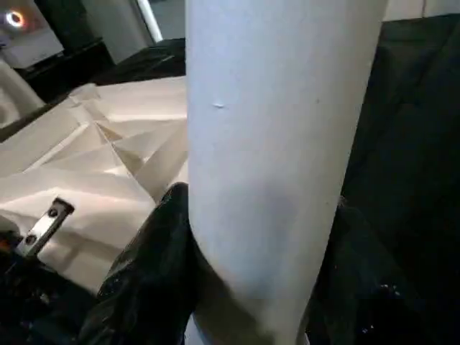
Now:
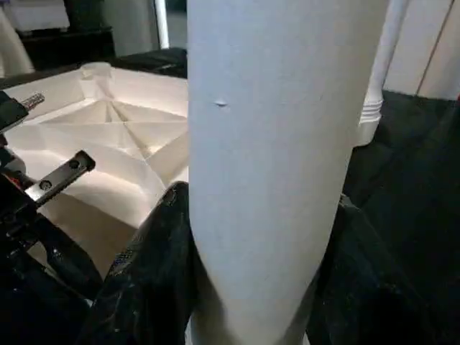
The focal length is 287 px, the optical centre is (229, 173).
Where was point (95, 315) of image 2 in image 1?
on the gripper
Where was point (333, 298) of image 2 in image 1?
on the gripper
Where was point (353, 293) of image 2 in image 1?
on the gripper
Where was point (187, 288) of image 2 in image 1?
on the gripper
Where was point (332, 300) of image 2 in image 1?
on the gripper
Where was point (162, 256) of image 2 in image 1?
on the gripper
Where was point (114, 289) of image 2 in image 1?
on the gripper
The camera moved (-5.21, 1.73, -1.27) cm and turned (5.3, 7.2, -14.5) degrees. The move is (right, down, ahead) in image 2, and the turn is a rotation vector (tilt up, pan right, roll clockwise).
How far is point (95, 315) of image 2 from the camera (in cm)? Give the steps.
Same point in image 1: it moves with the camera, so can't triangulate
Depth by eye ≈ 5.2 cm
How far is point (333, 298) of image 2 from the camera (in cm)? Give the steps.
Same point in image 1: it moves with the camera, so can't triangulate
Depth by eye ≈ 7.5 cm
